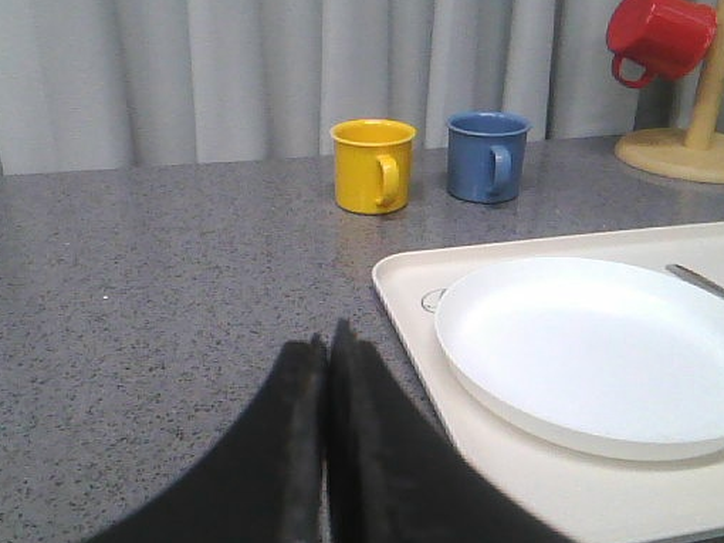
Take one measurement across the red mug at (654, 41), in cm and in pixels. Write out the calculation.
True size ≈ 9.4 cm
Endpoints: (609, 25), (702, 58)
Apparent size = √((702 - 609)² + (58 - 25)²) = 99 px
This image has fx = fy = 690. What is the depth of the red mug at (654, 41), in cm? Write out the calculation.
Distance from the camera = focal length · true size / apparent size = 690 · 9.4 / 99 = 65.5 cm
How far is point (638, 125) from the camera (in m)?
0.861
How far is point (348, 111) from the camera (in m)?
0.781
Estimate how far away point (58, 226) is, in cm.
61.3
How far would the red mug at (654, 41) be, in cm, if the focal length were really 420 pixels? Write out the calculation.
Distance from the camera = focal length · true size / apparent size = 420 · 9.4 / 99 = 39.9 cm
